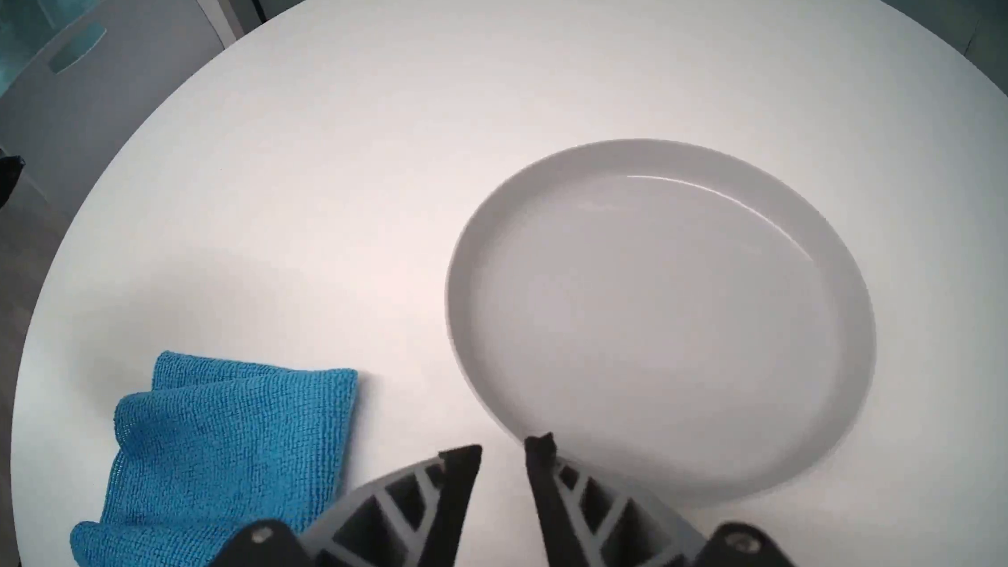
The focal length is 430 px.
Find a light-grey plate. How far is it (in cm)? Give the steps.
Location: (659, 313)
Edges: (450, 264), (873, 370)
Size in the image = sqrt((873 - 450)^2 + (370 - 264)^2) = 436 px
True size ≈ 18.6 cm
Depth = focal length * true size / size in the image = 430 * 18.6 / 436 = 18.3 cm
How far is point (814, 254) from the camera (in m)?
0.193
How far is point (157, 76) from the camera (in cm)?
65.9
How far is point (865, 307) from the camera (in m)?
0.167
